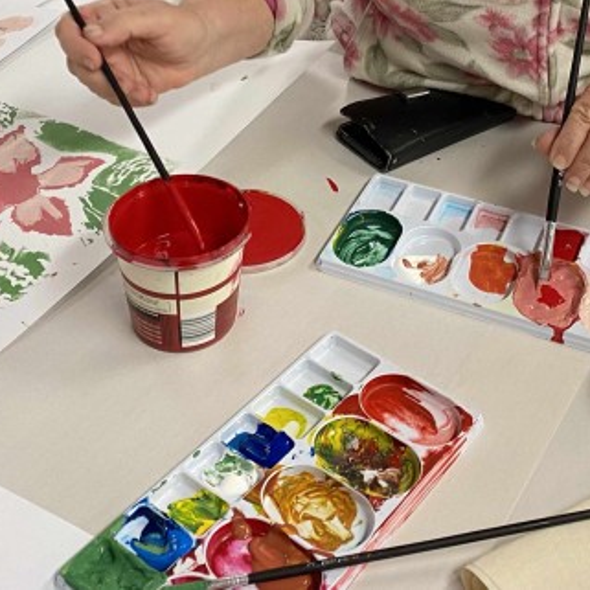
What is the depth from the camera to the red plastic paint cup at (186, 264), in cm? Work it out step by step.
Edges: (177, 174), (177, 353)
Real size parallel to the image plane ≈ 11.6 cm
Apparent size = 353 − 174 = 179 px
Focal length ≈ 1110 px
Depth = focal length × real size / apparent size = 1110 × 11.6 / 179 = 71.9 cm
